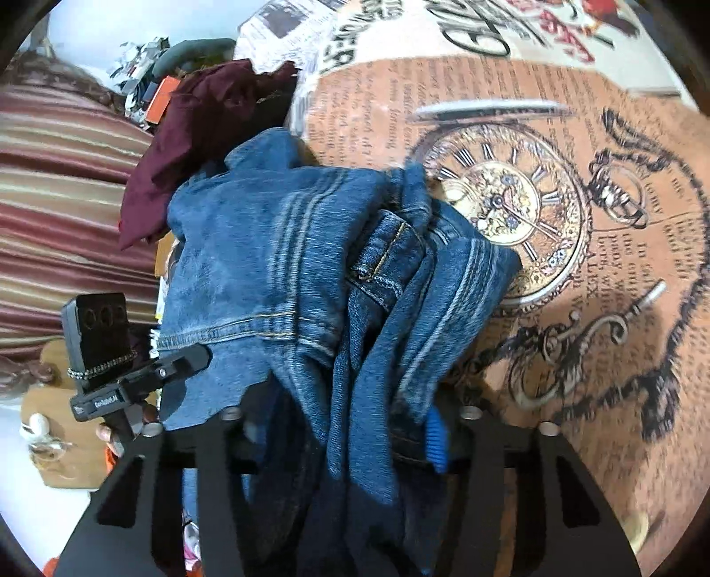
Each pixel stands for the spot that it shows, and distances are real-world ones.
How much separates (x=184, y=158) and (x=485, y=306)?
25.0 centimetres

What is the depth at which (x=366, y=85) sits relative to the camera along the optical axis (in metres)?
0.17

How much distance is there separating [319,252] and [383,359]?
4.5 cm

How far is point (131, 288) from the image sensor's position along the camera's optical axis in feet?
4.74

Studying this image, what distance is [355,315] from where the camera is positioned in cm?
10.1

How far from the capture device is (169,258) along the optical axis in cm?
41.3

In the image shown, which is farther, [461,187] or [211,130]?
[211,130]

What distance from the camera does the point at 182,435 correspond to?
0.229ft

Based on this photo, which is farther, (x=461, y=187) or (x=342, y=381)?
(x=461, y=187)

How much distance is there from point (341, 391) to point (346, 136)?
0.600ft

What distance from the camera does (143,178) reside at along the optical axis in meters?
0.20

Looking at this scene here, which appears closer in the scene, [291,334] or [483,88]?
[291,334]

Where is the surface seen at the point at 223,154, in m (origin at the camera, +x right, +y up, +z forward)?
(-0.118, 0.136, 0.222)

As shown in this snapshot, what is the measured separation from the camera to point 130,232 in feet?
0.92

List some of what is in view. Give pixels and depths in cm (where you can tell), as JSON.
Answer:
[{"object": "maroon garment", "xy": [200, 147], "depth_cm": 19.3}, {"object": "jeans", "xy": [275, 258]}, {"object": "striped cover", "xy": [58, 213]}, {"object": "printed bedspread", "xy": [599, 311]}]

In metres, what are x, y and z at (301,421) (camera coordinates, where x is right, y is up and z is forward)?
(-0.015, -0.045, 0.088)

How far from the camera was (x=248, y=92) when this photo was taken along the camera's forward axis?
20.3 cm

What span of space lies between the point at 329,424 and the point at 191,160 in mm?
241
